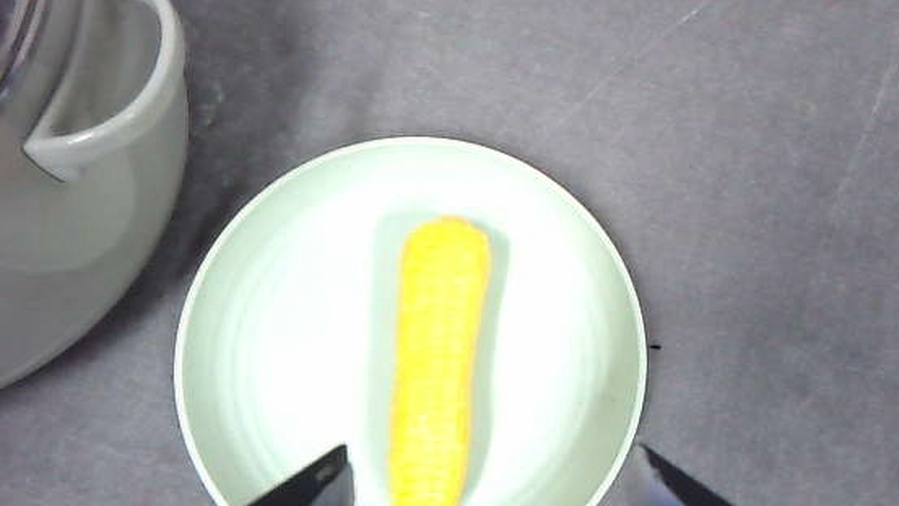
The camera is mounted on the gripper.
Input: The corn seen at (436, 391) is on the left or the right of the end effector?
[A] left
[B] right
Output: A
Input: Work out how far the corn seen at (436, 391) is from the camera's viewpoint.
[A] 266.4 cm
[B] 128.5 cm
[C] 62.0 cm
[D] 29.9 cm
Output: D
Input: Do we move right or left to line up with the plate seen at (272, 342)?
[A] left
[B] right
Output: A
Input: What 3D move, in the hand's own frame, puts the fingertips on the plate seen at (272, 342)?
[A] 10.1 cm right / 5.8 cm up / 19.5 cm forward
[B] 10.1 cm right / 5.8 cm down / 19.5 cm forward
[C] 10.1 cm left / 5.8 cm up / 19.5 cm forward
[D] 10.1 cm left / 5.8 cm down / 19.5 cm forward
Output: D
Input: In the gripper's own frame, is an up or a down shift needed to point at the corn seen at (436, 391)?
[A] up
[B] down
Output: B
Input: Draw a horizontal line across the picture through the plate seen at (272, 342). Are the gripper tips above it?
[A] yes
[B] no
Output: B
